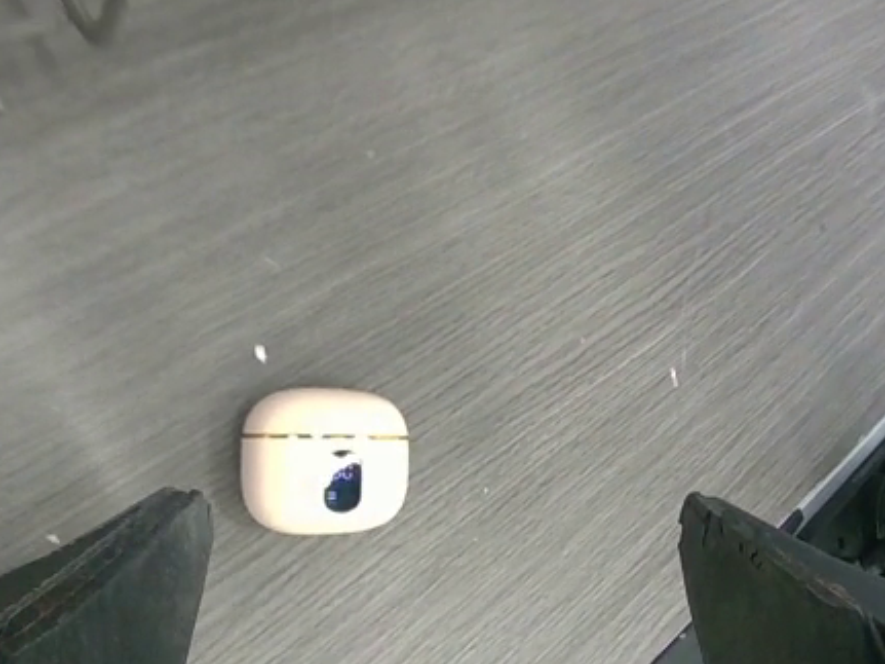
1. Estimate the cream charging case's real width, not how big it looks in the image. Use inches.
2.0 inches
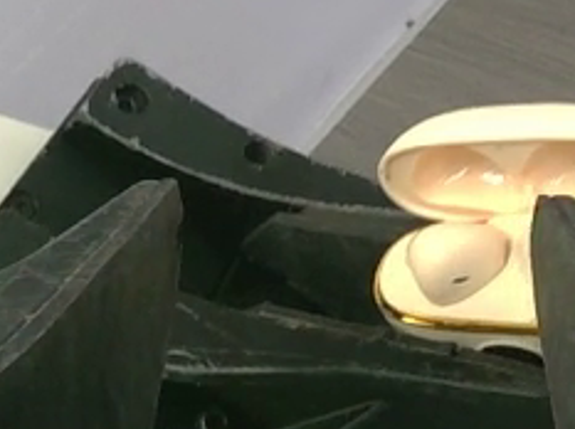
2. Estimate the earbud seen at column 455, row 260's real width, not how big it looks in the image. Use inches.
0.7 inches
